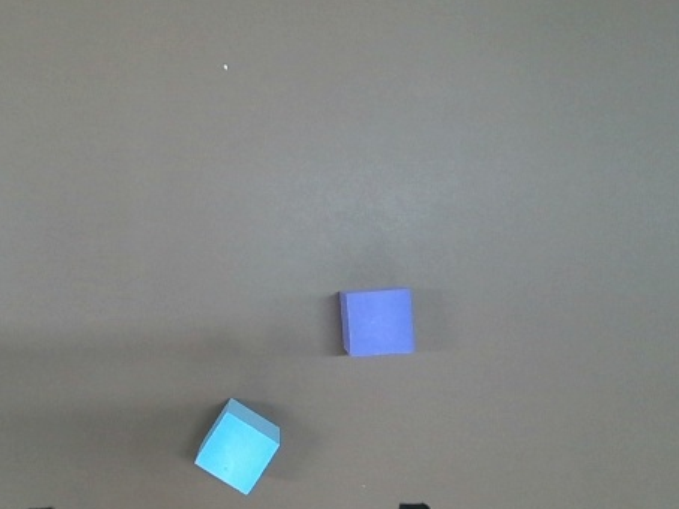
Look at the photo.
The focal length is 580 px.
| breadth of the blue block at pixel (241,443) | 0.06 m |
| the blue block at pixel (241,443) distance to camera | 0.55 m |
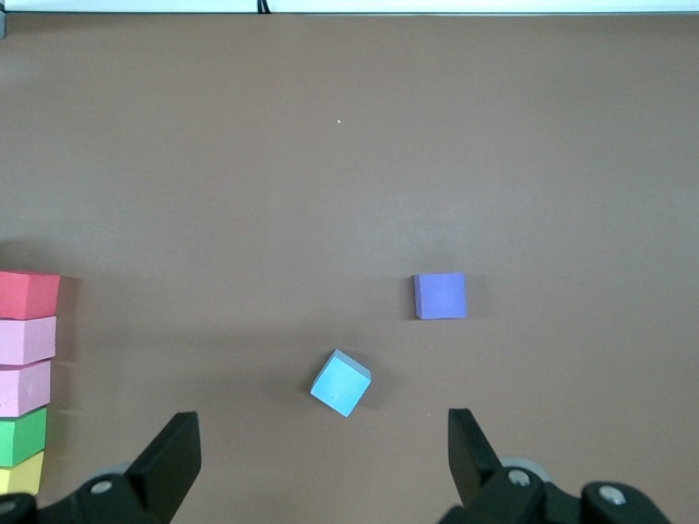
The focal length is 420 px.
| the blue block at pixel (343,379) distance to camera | 0.56 m |
